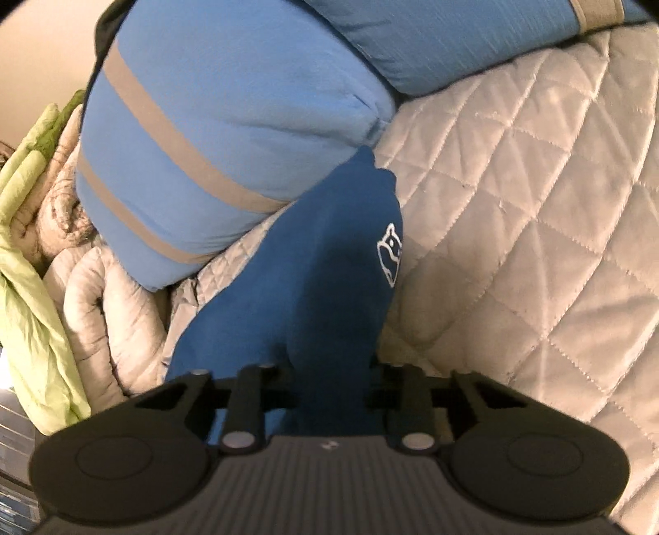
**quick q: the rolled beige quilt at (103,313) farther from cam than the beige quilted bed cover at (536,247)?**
yep

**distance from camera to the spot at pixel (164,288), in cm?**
56.2 centimetres

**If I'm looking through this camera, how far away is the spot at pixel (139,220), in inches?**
15.6 inches

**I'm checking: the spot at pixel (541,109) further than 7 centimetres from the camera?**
yep

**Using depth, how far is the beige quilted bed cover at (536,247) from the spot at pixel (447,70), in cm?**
14.3 centimetres

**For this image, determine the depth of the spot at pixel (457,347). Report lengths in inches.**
5.4 inches

